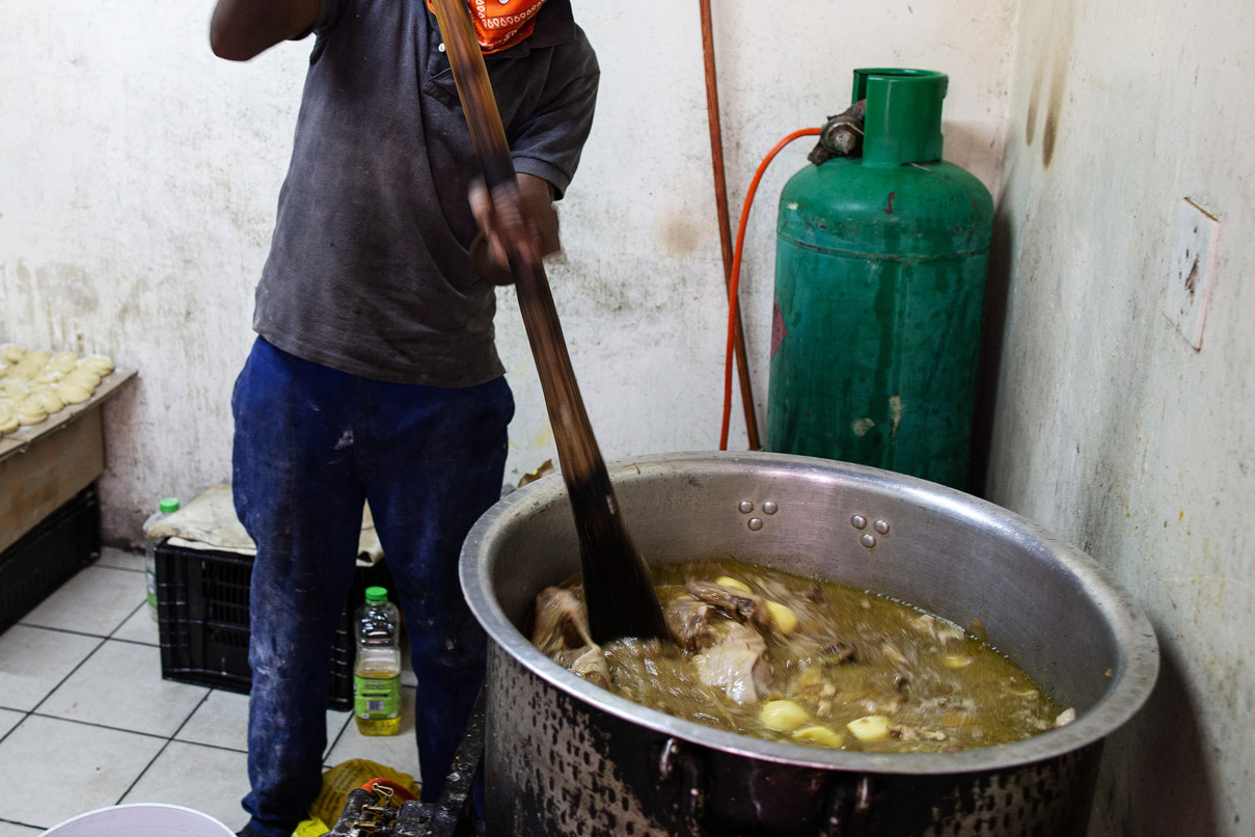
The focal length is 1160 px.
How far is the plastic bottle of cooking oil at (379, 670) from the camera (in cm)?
263.9
